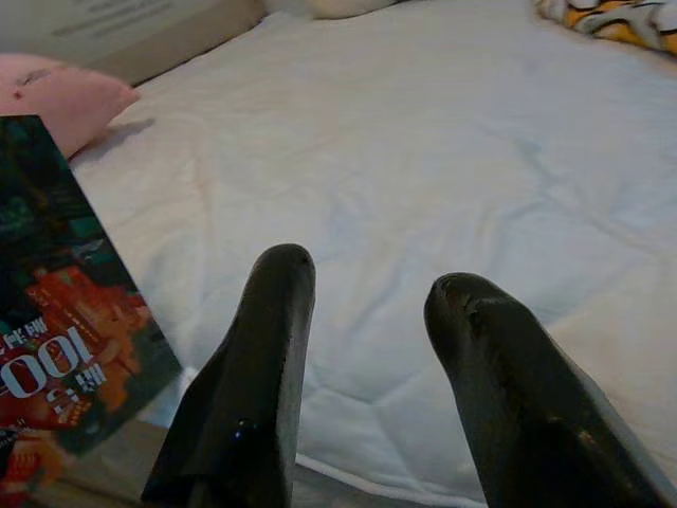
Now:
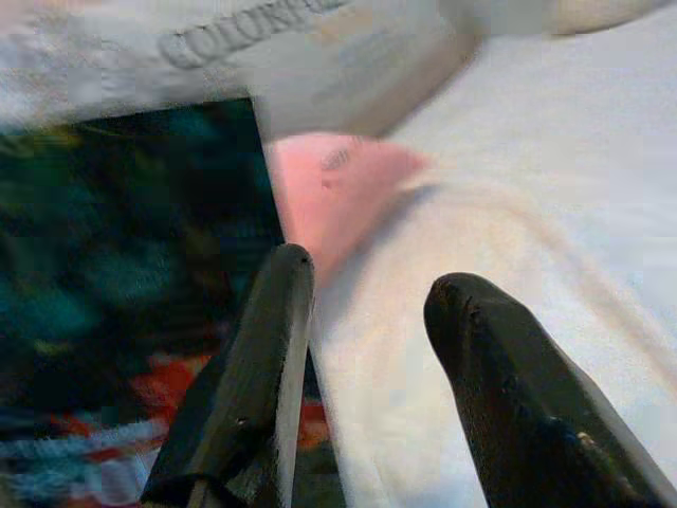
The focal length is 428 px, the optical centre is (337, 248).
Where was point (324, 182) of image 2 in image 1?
[16, 94]
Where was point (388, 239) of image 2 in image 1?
[94, 154]
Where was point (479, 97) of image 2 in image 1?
[234, 56]
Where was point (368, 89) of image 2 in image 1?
[125, 34]
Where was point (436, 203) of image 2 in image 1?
[146, 129]
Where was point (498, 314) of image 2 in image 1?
on the gripper
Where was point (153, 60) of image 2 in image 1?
out of view
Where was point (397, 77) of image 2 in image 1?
[159, 28]
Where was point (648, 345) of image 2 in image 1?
[207, 202]
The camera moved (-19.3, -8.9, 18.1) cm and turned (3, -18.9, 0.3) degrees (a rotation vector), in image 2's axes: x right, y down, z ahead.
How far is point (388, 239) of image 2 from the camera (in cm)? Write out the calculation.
Match in image 1: (94, 154)
Lens distortion: small
With the camera's turn undone = (94, 154) rotated by (-3, 18.9, -0.3) degrees = (257, 188)
Shift in x = 257 − 388 = -131 px
Pixels from centre = 257 − 337 = -80 px
Depth = (focal length × move right − pixels from centre × move ahead) ÷ shift = (428 × (-19.3) − (-80) × 18.1) ÷ (-131) = (-8260.4 − (-1448)) ÷ (-131) = -6812.4 ÷ (-131) = 52.0 cm
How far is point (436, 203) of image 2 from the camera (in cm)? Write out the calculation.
Match in image 1: (146, 129)
Lens distortion: small
With the camera's turn undone = (146, 129) rotated by (-3, 18.9, -0.3) degrees = (299, 162)
Shift in x = 299 − 436 = -137 px
Pixels from centre = 299 − 337 = -38 px
Depth = (focal length × move right − pixels from centre × move ahead) ÷ shift = (428 × (-19.3) − (-38) × 18.1) ÷ (-137) = (-8260.4 − (-687.8)) ÷ (-137) = -7572.6 ÷ (-137) = 55.3 cm
